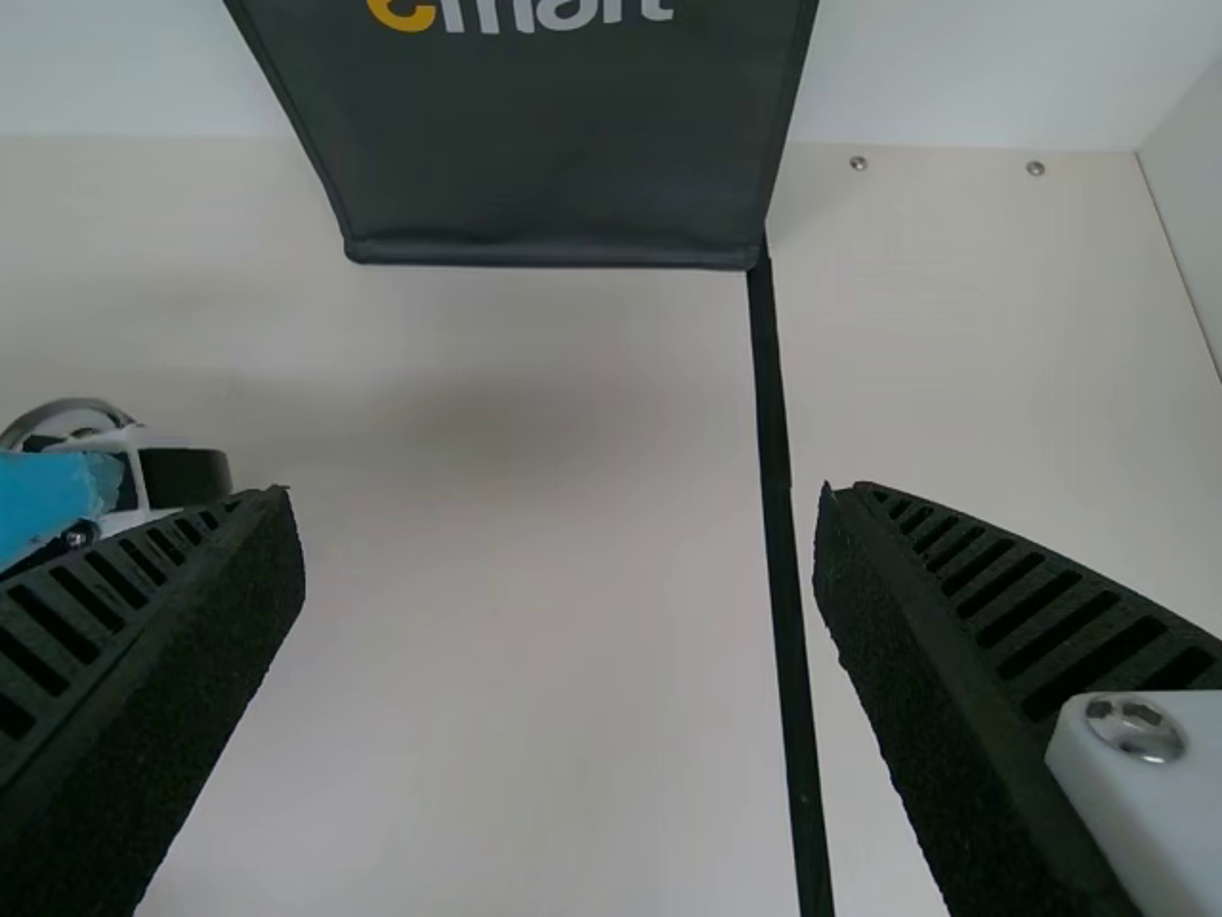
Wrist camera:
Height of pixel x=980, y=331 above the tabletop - 0 mm
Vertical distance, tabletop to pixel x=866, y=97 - 43 mm
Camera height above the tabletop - 429 mm
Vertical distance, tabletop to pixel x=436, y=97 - 140 mm
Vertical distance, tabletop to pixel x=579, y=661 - 0 mm
